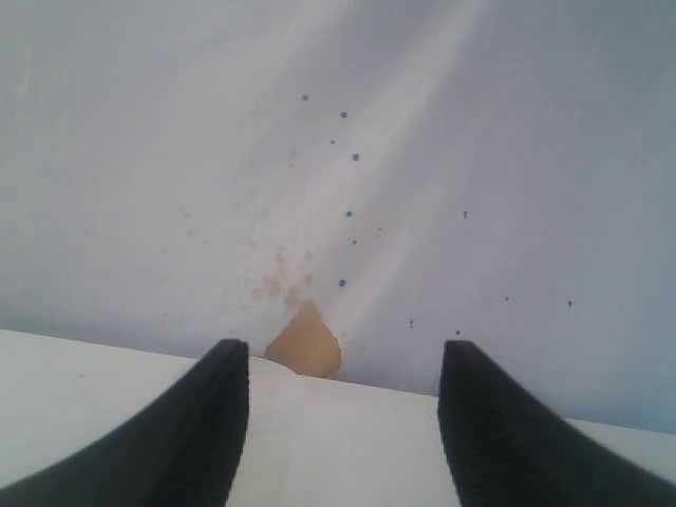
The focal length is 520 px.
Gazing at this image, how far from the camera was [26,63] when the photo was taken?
0.63 metres

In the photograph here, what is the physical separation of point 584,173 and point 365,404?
0.43 metres

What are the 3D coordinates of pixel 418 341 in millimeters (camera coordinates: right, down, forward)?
(119, 161, 749)

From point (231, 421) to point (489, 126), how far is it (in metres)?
0.66

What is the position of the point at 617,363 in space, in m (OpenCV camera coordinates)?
(0.422, 0.201, 0.789)

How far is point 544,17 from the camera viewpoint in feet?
2.23

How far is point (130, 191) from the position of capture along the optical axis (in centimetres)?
67.2

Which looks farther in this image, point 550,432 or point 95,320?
point 95,320

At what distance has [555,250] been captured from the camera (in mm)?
746

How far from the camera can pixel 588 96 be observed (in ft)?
2.32

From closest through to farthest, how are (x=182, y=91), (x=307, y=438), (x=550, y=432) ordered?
1. (x=550, y=432)
2. (x=307, y=438)
3. (x=182, y=91)

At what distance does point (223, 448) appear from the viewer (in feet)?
0.32

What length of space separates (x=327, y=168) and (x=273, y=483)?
1.247 feet

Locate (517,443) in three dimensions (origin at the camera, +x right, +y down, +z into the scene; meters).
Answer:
(0.026, 0.031, 0.076)

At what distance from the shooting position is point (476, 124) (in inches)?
27.51

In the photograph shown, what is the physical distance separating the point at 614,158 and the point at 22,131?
775mm

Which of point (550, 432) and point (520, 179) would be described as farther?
point (520, 179)

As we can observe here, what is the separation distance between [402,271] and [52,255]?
0.46 meters

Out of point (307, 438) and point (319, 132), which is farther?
point (319, 132)

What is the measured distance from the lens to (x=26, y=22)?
0.62 metres

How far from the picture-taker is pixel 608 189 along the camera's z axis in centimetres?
73.5

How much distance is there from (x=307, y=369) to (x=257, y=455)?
218 mm

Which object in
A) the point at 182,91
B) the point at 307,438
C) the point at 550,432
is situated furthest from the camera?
the point at 182,91
